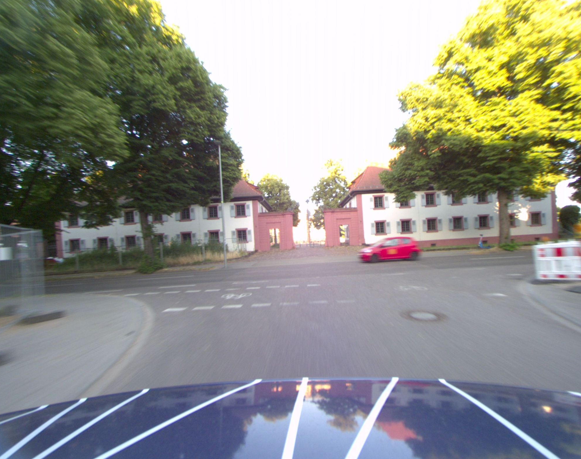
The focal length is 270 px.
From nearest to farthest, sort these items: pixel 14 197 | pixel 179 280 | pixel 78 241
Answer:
pixel 179 280 < pixel 14 197 < pixel 78 241

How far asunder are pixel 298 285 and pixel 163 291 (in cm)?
536

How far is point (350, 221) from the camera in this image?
3094 centimetres

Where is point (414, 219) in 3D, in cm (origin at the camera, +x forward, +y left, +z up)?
(3021, -1452, 112)

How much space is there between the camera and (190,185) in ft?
64.1

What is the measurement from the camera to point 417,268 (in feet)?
40.3

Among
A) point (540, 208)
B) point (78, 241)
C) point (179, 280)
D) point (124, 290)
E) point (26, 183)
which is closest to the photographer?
point (124, 290)

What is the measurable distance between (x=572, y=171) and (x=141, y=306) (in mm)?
31003

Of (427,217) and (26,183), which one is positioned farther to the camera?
(427,217)

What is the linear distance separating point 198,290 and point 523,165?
21194 millimetres

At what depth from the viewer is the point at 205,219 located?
3149 centimetres

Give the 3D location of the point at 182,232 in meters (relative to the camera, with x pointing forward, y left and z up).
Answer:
(31.50, 12.32, -0.44)

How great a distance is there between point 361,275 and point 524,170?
14.1m

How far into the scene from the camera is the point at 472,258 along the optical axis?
1546 cm

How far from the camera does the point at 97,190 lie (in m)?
24.9

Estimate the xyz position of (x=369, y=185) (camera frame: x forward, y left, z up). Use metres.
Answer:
(30.99, -9.39, 5.10)

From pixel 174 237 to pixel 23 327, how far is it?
1067 inches

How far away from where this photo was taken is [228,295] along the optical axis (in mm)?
8846

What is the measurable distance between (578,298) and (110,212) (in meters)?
29.1

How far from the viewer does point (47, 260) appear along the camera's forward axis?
26.8m

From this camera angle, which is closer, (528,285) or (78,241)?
(528,285)

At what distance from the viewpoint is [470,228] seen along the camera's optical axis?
98.0 feet

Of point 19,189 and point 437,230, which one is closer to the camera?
point 19,189
